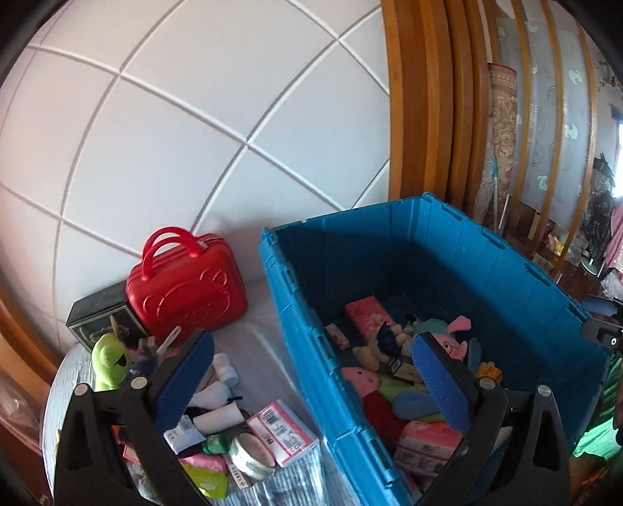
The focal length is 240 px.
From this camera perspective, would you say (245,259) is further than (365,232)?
Yes

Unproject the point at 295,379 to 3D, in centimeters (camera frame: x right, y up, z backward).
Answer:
(-3.4, -25.5, -48.7)

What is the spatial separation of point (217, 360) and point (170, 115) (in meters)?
0.606

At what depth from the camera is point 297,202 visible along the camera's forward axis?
0.706 m

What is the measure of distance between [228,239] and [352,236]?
37.1 centimetres

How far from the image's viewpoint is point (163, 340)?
20.58 inches

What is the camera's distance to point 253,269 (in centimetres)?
77.0

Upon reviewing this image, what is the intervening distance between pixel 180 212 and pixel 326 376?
571 millimetres

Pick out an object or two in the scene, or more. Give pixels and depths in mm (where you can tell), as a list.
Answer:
- blue crate (389, 253): 571 mm
- pink barcode pack (280, 432): 361 mm
- red mini suitcase (187, 288): 505 mm
- tape roll (249, 455): 312 mm
- black box (97, 323)
- green plush (109, 362)

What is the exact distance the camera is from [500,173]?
2.680 ft

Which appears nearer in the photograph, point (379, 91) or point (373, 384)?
point (373, 384)

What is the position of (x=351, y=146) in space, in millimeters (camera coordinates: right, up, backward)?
(125, 359, -670)

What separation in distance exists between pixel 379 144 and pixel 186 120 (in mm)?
587

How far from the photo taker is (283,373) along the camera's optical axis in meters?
0.502

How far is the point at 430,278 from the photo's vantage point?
55.3 cm

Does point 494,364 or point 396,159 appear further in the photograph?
point 396,159

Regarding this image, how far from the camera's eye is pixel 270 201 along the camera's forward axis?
669 millimetres

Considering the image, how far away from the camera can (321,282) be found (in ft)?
1.761
